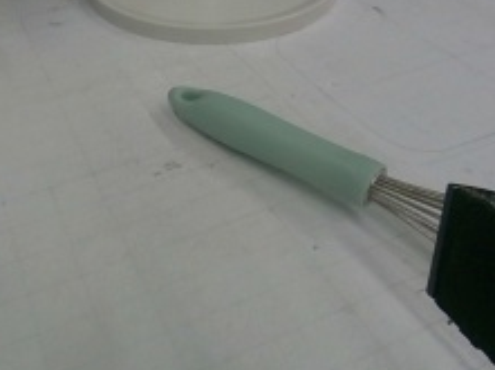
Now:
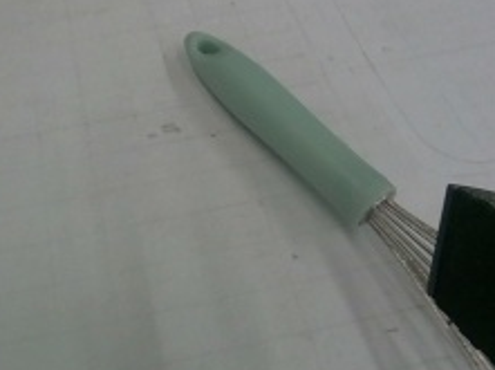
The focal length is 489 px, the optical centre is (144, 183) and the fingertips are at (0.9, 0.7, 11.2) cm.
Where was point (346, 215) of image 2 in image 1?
[350, 203]
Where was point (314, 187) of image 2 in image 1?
[315, 185]
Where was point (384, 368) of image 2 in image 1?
[427, 323]
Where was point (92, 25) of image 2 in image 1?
[80, 100]
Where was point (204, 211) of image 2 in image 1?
[222, 225]
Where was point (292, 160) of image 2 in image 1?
[289, 167]
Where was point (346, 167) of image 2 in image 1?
[338, 156]
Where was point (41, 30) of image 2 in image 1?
[33, 109]
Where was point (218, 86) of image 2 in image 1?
[207, 124]
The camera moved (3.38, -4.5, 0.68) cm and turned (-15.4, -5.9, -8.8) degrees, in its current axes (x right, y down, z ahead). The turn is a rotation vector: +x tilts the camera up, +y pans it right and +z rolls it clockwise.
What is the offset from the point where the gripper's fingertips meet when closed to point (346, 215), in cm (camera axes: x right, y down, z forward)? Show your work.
Match in image 1: (350, 203)
Lens distortion: small
Without the rotation = (350, 203) rotated by (15.4, 5.9, 8.8) degrees = (421, 106)
Parallax in y = 106 - 215 = -109 px
Pixels from centre = 106 - 183 = -77 px
Depth = (focal length * move down - pixels from centre * move ahead) / parallax = (489 * (-4.5) - (-77) * 0.68) / (-109) = (-2200.5 - (-52.36)) / (-109) = -2148.14 / (-109) = 19.7 cm
Right of the camera = (x - centre x) * depth / focal length = (346 - 144) * 19.7 / 489 = 8.1 cm
Down from the camera = (y - centre y) * depth / focal length = (215 - 183) * 19.7 / 489 = 1.3 cm
Offset = (right, down, depth) - fingertips = (8.1, 1.3, 19.7) - (0.9, 0.7, 11.2) = (7.2, 0.6, 8.5) cm
Between the fingers? no
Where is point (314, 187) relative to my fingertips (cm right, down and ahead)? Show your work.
Match in image 1: (315, 185)
Lens distortion: small
Without the rotation = (315, 185) rotated by (15.4, 5.9, 8.8) degrees = (388, 81)
Parallax in y = 81 - 187 = -106 px
Pixels from centre = 81 - 183 = -102 px
Depth = (focal length * move down - pixels from centre * move ahead) / parallax = (489 * (-4.5) - (-102) * 0.68) / (-106) = (-2200.5 - (-69.36)) / (-106) = -2131.14 / (-106) = 20.1 cm
Right of the camera = (x - centre x) * depth / focal length = (314 - 144) * 20.1 / 489 = 7.0 cm
Down from the camera = (y - centre y) * depth / focal length = (187 - 183) * 20.1 / 489 = 0.2 cm
Offset = (right, down, depth) - fingertips = (7.0, 0.2, 20.1) - (0.9, 0.7, 11.2) = (6.1, -0.5, 8.9) cm
Between the fingers? no
